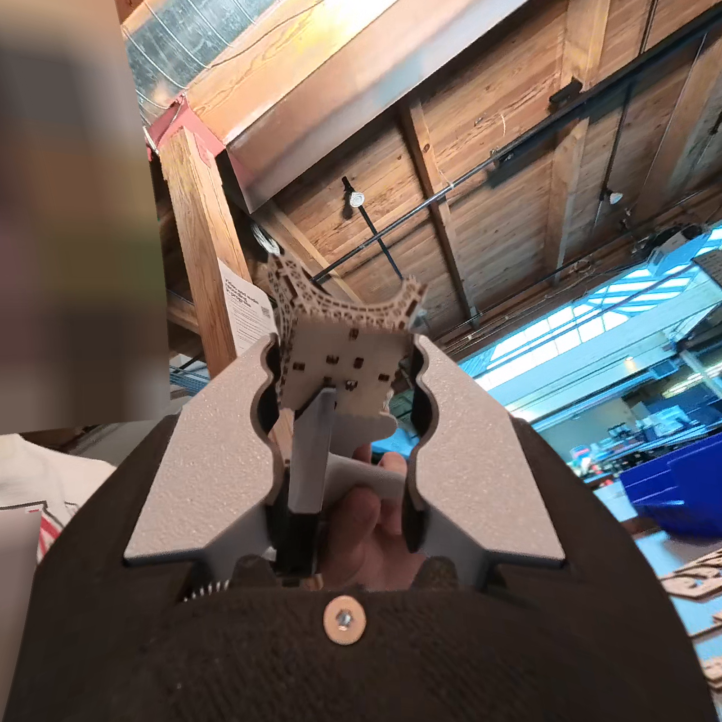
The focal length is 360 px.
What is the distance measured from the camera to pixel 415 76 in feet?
4.978

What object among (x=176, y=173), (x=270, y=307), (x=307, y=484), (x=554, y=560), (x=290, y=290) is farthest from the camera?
(x=176, y=173)

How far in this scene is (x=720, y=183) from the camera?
4.993 m

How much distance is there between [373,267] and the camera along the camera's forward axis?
405.4cm

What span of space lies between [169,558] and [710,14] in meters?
4.168

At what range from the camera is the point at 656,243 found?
15.801 feet

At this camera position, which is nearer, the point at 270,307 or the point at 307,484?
the point at 307,484

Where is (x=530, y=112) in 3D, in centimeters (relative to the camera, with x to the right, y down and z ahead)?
(140.8, -208.3, 317.4)

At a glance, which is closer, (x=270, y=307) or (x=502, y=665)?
(x=502, y=665)

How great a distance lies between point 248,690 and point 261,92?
2.234 metres

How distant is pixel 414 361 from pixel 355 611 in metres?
0.084

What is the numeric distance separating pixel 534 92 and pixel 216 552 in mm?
3936

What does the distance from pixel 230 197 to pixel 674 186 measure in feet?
18.239

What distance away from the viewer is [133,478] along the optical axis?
0.071 m

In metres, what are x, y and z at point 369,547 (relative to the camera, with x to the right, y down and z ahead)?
(0.004, 0.102, 0.197)

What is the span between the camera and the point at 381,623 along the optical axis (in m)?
0.049

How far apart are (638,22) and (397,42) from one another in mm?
2552

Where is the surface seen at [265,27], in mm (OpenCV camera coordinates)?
(-424, -1439, 1581)

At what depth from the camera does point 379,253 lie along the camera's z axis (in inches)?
153.95

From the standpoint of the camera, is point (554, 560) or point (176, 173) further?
point (176, 173)

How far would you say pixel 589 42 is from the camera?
2.611 metres

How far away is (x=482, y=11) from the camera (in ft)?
4.947

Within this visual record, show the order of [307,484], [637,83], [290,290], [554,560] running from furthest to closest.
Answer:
[637,83] > [307,484] > [290,290] > [554,560]
